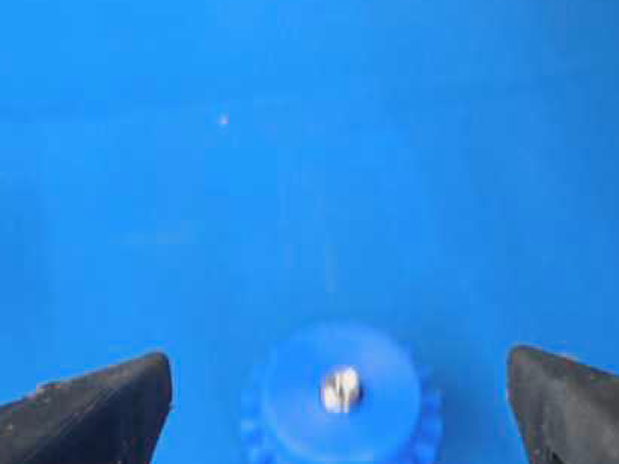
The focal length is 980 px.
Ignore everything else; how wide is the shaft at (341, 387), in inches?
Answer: 0.5 inches
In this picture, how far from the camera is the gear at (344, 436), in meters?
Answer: 0.288 meters
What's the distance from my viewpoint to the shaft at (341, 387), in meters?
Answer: 0.293 meters
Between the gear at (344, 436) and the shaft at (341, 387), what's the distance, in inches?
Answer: 0.6 inches
